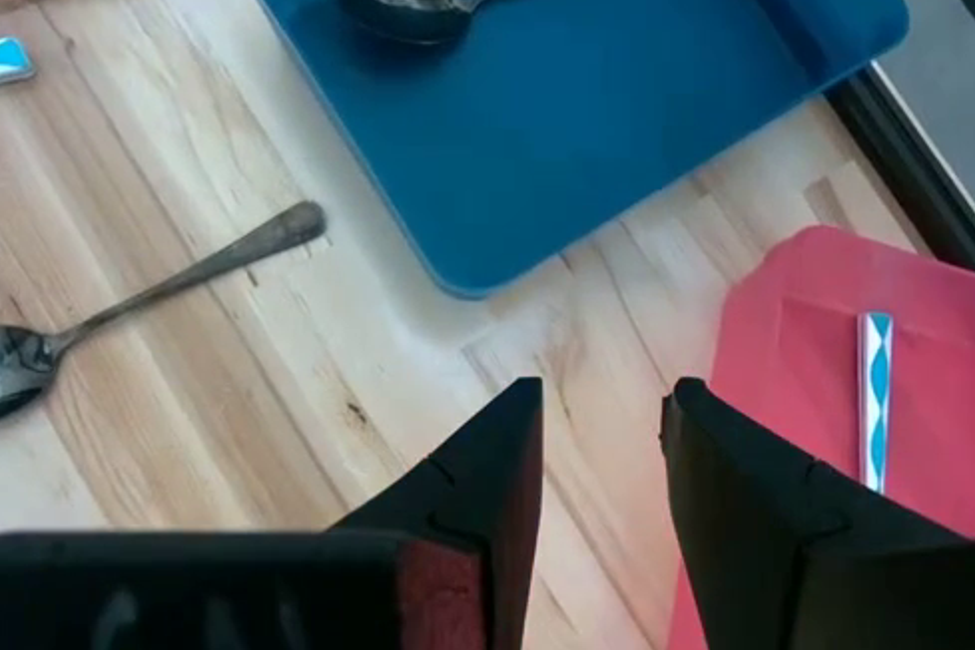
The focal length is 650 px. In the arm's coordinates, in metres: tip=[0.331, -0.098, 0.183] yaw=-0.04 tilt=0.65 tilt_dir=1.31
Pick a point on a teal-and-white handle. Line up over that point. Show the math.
Teal-and-white handle: at (874, 403)
Spot straight below the gripper: (497, 447)
Offset right in the picture ≈ 0.187 m
Offset up in the picture ≈ 0.023 m
Picture right, in the arm's axes = (cos(yaw), sin(yaw)) = (cos(-0.04), sin(-0.04)) = (0.999, -0.040)
Picture up, in the arm's axes = (-sin(yaw), cos(yaw)) = (0.040, 0.999)
Move = offset right · picture right + offset up · picture up = 0.187 · (0.999, -0.040) + 0.023 · (0.040, 0.999) = (0.188, 0.015) m
Target = tip + move = (0.331, -0.098) + (0.188, 0.015) = (0.519, -0.083) m
Length of the move = √(0.188² + 0.015²) = 0.189 m
Lined up already (within 0.02 m)? 0.189 ≥ 0.02, so no
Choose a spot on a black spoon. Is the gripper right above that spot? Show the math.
Black spoon: at (413, 10)
Spot straight below the gripper: (497, 447)
Offset right in the picture ≈ -0.048 m
Offset up in the picture ≈ 0.193 m
Picture right, in the arm's axes = (cos(yaw), sin(yaw)) = (cos(-0.04), sin(-0.04)) = (0.999, -0.040)
Picture up, in the arm's axes = (-sin(yaw), cos(yaw)) = (0.040, 0.999)
Move = offset right · picture right + offset up · picture up = -0.048 · (0.999, -0.040) + 0.193 · (0.040, 0.999) = (-0.040, 0.195) m
Target = tip + move = (0.331, -0.098) + (-0.040, 0.195) = (0.291, 0.097) m
Length of the move = √((-0.040)² + 0.195²) = 0.199 m
Lined up (within 0.02 m)? 0.199 ≥ 0.02, so no
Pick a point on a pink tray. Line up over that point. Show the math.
Pink tray: at (934, 393)
Spot straight below the gripper: (497, 447)
Offset right in the picture ≈ 0.225 m
Offset up in the picture ≈ 0.029 m
Picture right, in the arm's axes = (cos(yaw), sin(yaw)) = (cos(-0.04), sin(-0.04)) = (0.999, -0.040)
Picture up, in the arm's axes = (-sin(yaw), cos(yaw)) = (0.040, 0.999)
Move = offset right · picture right + offset up · picture up = 0.225 · (0.999, -0.040) + 0.029 · (0.040, 0.999) = (0.226, 0.020) m
Target = tip + move = (0.331, -0.098) + (0.226, 0.020) = (0.557, -0.078) m
Length of the move = √(0.226² + 0.020²) = 0.227 m
Lined up already (within 0.02 m)? 0.227 ≥ 0.02, so no
